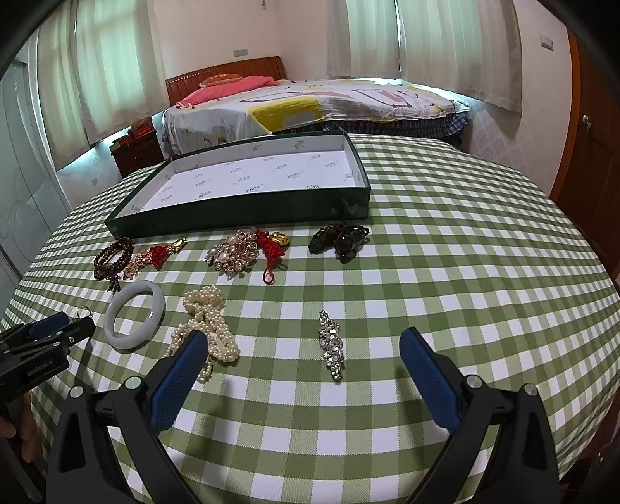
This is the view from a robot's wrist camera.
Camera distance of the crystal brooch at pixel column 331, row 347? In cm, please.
Approximately 13 cm.
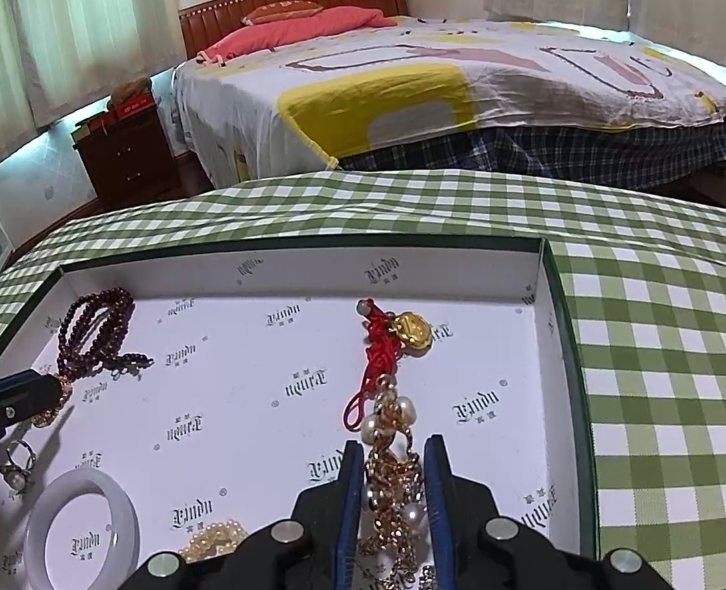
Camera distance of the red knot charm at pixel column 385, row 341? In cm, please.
Approximately 17 cm.
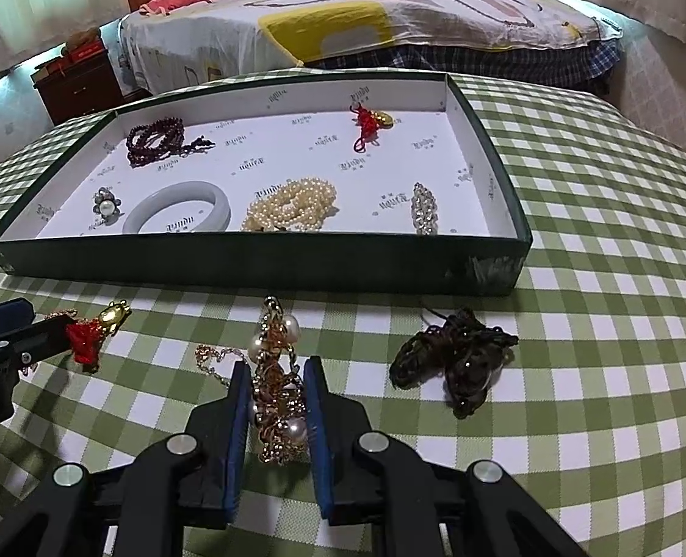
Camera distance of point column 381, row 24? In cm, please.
Approximately 50 cm.
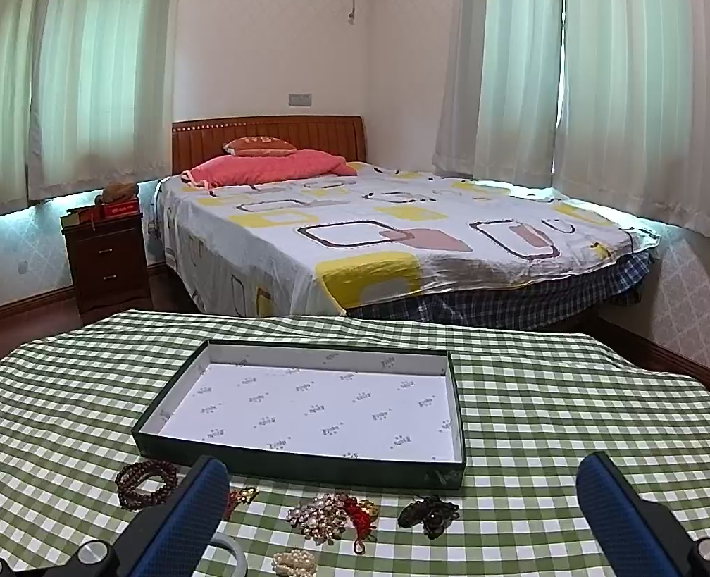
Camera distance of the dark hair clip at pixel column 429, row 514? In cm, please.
Approximately 31 cm.
